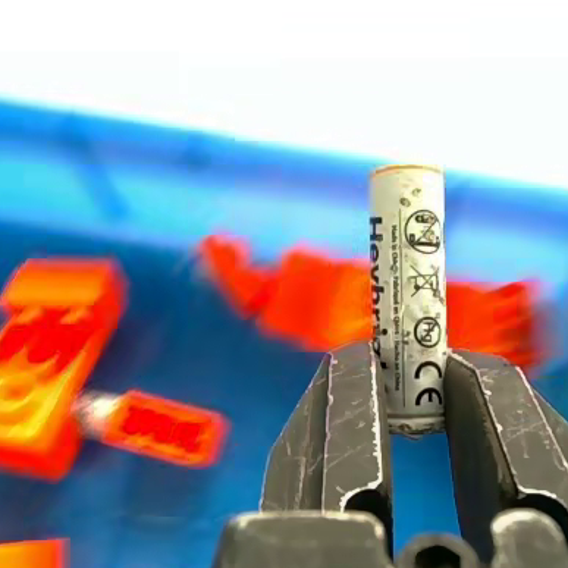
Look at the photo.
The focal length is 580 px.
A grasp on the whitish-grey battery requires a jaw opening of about 1.3 centimeters.
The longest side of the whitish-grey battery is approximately 4.7 centimeters.
